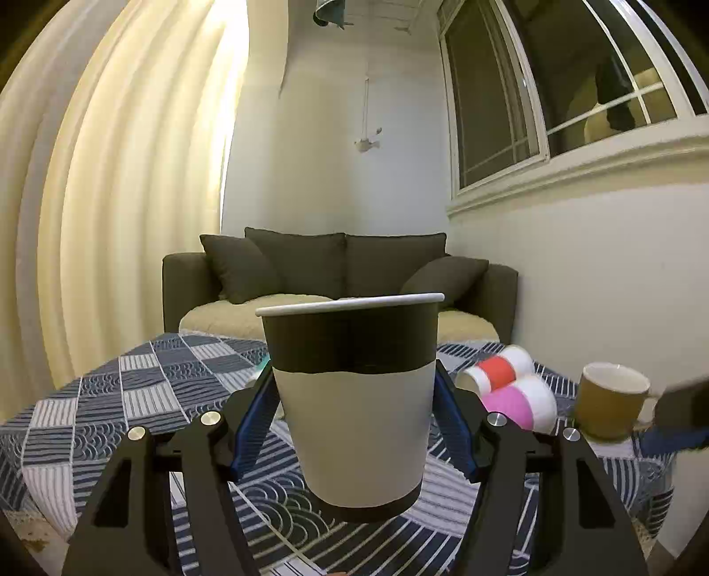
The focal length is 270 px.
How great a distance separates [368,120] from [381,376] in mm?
1714

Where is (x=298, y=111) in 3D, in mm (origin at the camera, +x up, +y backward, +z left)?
(1132, -1376, 351)

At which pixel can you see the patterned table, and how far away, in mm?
(132, 398), 241 mm

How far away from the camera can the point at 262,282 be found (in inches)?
44.10

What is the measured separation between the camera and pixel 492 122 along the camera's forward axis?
3.169 feet

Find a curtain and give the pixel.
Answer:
[111, 221]

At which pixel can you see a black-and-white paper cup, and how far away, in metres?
[352,398], 0.078 metres

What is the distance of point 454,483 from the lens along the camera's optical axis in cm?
17.6

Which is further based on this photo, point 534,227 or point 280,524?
point 534,227

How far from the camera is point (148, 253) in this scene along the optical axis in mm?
907

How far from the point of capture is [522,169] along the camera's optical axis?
81.6cm

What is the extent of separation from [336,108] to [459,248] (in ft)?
3.67

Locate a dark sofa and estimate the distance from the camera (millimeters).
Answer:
[336, 275], 1348 millimeters

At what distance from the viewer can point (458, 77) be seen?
45.53 inches

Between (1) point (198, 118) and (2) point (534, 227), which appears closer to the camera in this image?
(2) point (534, 227)

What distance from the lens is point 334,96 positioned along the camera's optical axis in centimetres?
137.0

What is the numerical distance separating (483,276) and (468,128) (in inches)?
34.20

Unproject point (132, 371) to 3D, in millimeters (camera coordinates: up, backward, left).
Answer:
(-117, -309, 349)

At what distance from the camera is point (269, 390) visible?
94mm

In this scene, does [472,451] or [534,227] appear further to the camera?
[534,227]

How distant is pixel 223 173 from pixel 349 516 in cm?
185.7
